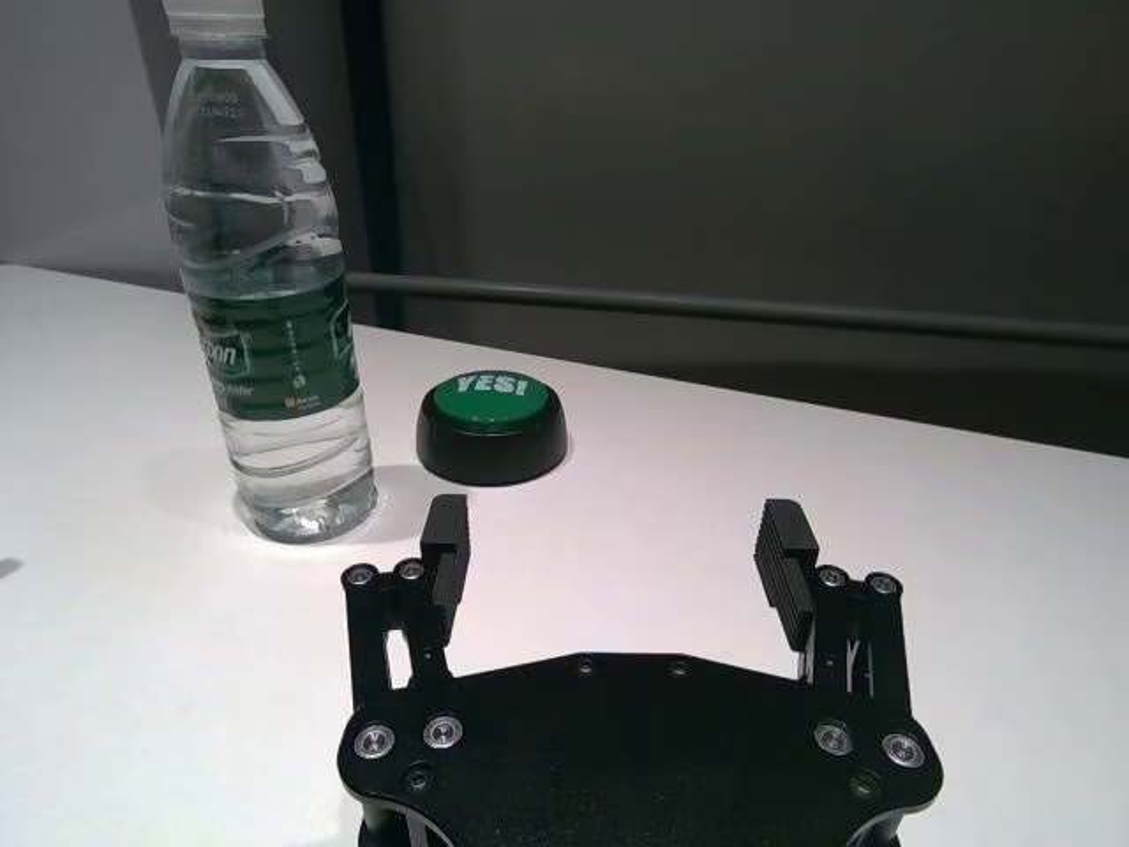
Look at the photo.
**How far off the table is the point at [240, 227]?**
roughly 0.151 meters

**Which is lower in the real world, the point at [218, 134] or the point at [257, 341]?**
the point at [257, 341]

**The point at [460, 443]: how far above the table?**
roughly 0.023 meters

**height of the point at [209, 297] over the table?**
roughly 0.124 meters

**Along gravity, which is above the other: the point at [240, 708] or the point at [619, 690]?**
the point at [619, 690]

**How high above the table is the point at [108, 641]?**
roughly 0.000 meters

